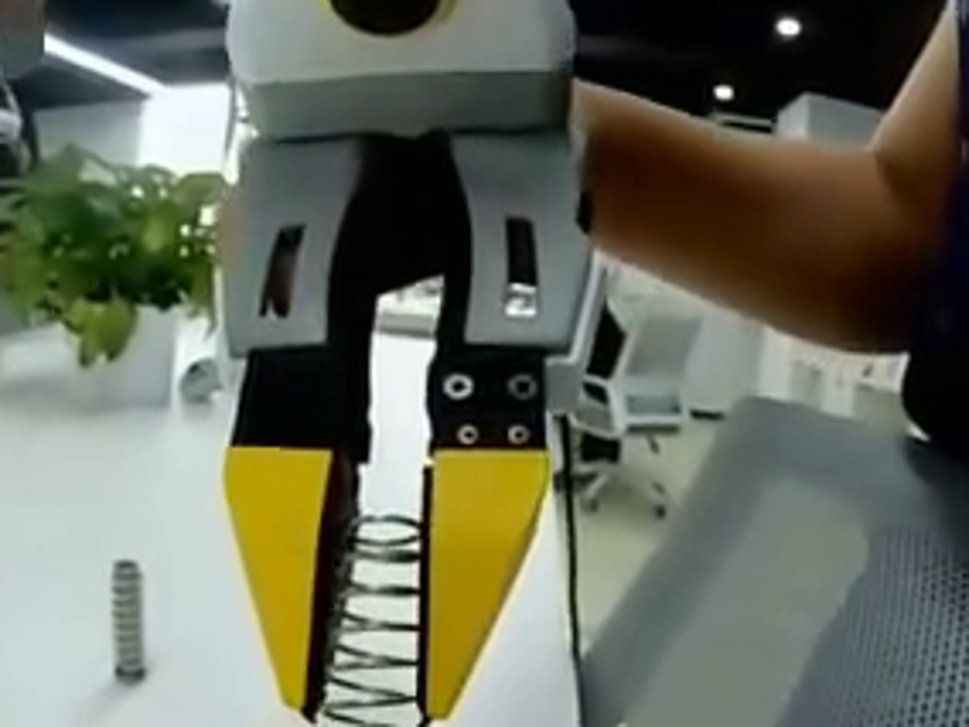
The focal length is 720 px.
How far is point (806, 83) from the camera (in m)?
3.927
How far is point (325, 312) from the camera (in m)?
0.145
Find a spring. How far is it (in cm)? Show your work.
Pixel: (370, 697)
Edges: (330, 661), (418, 669)
Size in pixels = sqrt((418 - 330)**2 + (669 - 661)**2) = 88 px
True size ~ 1.5 cm
Distance from the camera = focal length * true size / size in pixels = 720 * 1.5 / 88 = 12.3 cm
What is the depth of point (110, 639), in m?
0.339
